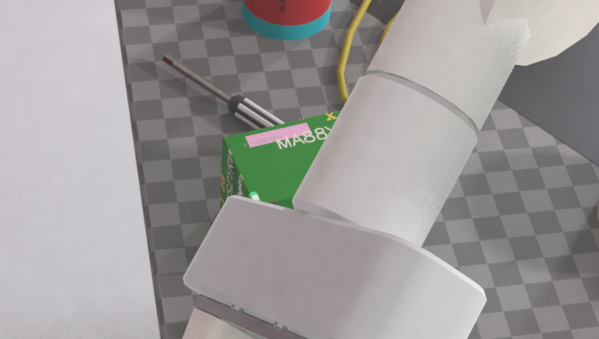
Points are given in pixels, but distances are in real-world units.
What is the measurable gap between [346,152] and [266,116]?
1.616 feet

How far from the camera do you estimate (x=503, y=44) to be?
507 millimetres

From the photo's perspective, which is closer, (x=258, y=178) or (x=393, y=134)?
(x=393, y=134)

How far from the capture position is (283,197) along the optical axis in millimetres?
862

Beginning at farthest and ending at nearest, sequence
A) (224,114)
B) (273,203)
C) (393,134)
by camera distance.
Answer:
(224,114) > (273,203) > (393,134)

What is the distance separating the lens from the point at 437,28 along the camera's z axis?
502mm

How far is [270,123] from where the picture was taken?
0.982m

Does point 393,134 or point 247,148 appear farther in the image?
point 247,148

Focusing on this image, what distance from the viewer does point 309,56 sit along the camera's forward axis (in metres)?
1.051

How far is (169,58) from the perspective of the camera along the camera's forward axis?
102.5 centimetres

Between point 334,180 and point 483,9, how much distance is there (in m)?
0.081

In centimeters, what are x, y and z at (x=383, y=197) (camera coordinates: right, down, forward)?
(2.9, 1.0, 48.9)

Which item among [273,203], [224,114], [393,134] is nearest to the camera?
[393,134]

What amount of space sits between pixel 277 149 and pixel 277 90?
14.3 centimetres

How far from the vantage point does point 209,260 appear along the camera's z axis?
1.759ft

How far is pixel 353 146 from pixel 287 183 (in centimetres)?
37.5

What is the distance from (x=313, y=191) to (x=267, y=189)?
0.369 metres

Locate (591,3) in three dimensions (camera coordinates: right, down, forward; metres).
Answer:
(0.109, -0.062, 0.525)

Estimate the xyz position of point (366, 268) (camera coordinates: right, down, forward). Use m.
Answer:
(0.021, 0.032, 0.448)

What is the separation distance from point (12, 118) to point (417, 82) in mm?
1428

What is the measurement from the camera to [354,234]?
0.465 m

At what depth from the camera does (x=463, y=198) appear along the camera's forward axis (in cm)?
96.7
